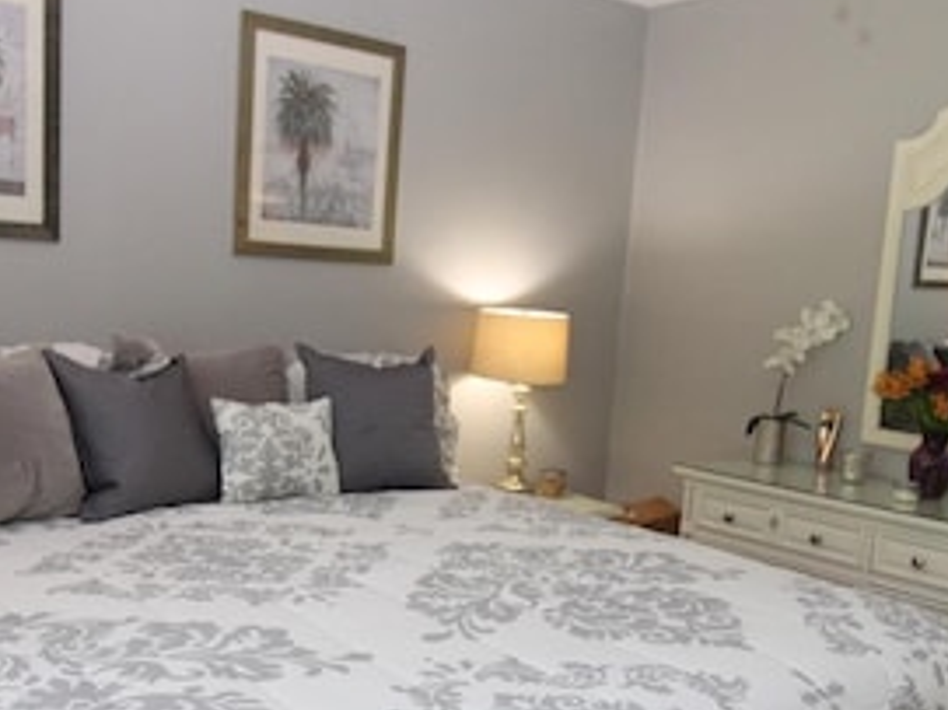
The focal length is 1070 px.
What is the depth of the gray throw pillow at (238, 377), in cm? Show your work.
Edges: (187, 371), (289, 369)
Actual size: about 26.9 cm
Apparent size = sqrt((289 - 187)^2 + (371 - 369)^2) = 102 px
Distance from the camera = focal length * actual size / apparent size = 1070 * 26.9 / 102 = 282.2 cm
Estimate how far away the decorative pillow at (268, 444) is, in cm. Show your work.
Edges: (219, 463), (338, 463)
Actual size: about 30.2 cm
Apparent size = 338 - 219 = 119 px
Distance from the camera = focal length * actual size / apparent size = 1070 * 30.2 / 119 = 271.5 cm
